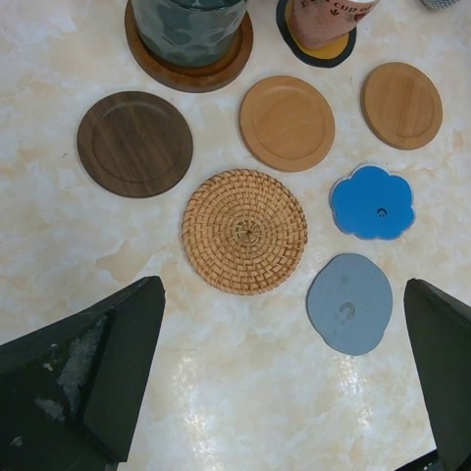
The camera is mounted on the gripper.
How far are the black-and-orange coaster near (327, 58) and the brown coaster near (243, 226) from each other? around 0.186 m
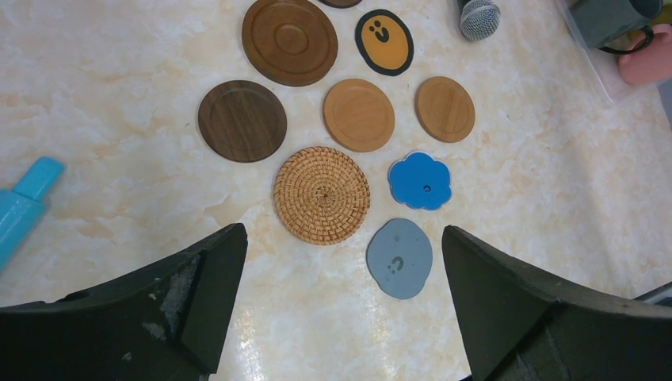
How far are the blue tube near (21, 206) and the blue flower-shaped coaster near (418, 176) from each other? around 0.379 m
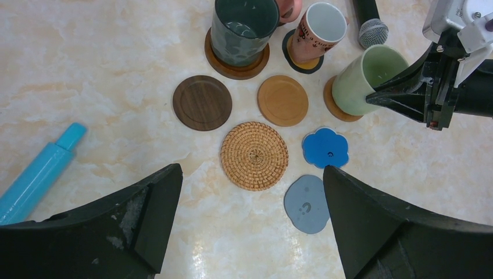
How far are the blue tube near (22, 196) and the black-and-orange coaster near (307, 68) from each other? around 0.443 m
